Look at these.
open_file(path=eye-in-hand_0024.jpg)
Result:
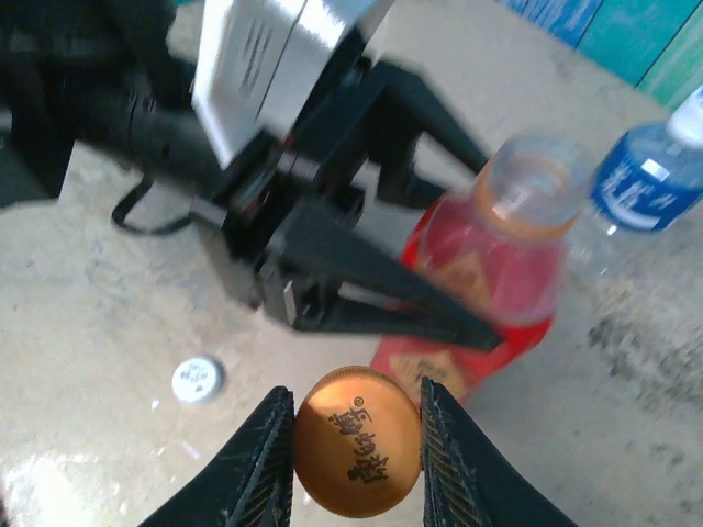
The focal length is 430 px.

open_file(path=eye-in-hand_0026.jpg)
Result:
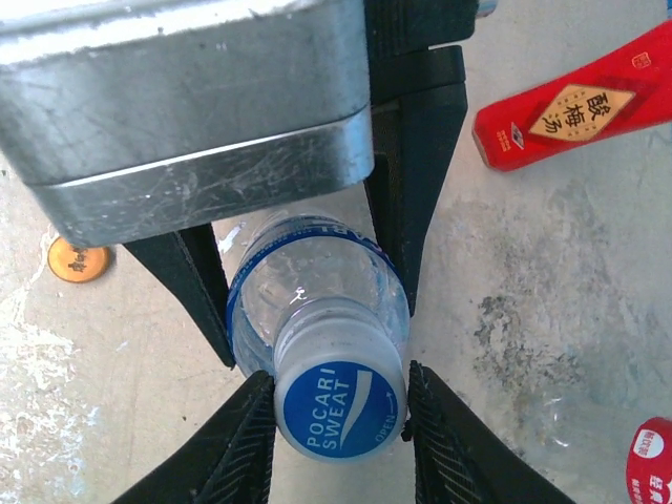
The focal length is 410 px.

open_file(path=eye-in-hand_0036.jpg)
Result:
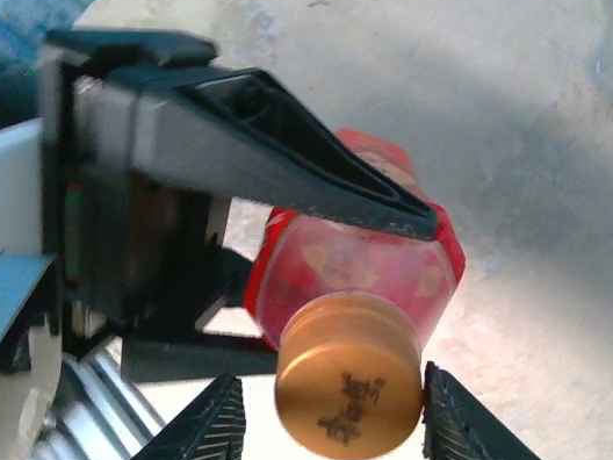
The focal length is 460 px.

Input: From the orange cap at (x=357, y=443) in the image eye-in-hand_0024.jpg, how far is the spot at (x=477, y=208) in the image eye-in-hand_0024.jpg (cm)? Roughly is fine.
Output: 8
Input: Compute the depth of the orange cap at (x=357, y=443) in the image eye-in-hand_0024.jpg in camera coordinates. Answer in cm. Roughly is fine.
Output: 9
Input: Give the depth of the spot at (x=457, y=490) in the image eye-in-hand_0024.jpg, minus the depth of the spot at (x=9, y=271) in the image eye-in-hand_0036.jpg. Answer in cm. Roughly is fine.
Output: -3
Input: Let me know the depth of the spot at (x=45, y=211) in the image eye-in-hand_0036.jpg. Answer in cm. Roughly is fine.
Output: 13
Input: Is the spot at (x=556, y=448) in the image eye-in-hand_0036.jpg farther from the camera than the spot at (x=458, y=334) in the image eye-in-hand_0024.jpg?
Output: Yes.
